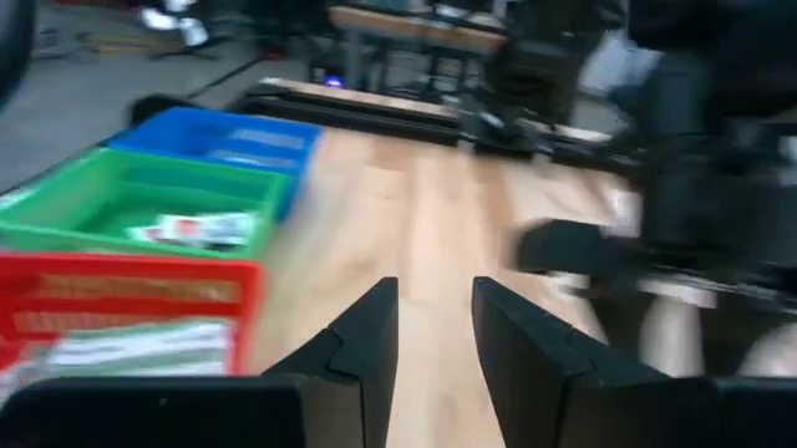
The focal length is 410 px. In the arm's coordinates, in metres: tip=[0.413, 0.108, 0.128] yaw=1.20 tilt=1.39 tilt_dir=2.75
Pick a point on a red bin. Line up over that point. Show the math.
Red bin: pixel (125, 342)
Going straight down, the gripper lands: below the image
Error right in the image ~ -0.142 m
Error up in the image ~ 0.059 m
Image right, in the arm's axes = (cos(yaw), sin(yaw)) = (cos(1.20), sin(1.20)) = (0.362, 0.932)
Image up, in the arm's axes = (-sin(yaw), cos(yaw)) = (-0.932, 0.362)
Move = error right * image right + error up * image up = -0.142 * (0.362, 0.932) + 0.059 * (-0.932, 0.362) = (-0.106, -0.111) m
Target = tip + move = (0.413, 0.108) + (-0.106, -0.111) = (0.307, -0.003) m
Distance to move = sqrt((-0.106)**2 + (-0.111)**2) = 0.153 m
Already lined up (within 0.02 m)? 0.153 >= 0.02, so no
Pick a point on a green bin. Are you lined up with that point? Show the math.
Green bin: pixel (187, 229)
Going straight down, the gripper lands: below the image
Error right in the image ~ -0.160 m
Error up in the image ~ 0.169 m
Image right, in the arm's axes = (cos(yaw), sin(yaw)) = (cos(1.20), sin(1.20)) = (0.362, 0.932)
Image up, in the arm's axes = (-sin(yaw), cos(yaw)) = (-0.932, 0.362)
Move = error right * image right + error up * image up = -0.160 * (0.362, 0.932) + 0.169 * (-0.932, 0.362) = (-0.215, -0.088) m
Target = tip + move = (0.413, 0.108) + (-0.215, -0.088) = (0.198, 0.020) m
Distance to move = sqrt((-0.215)**2 + (-0.088)**2) = 0.232 m
Lined up (within 0.02 m)? 0.232 >= 0.02, so no
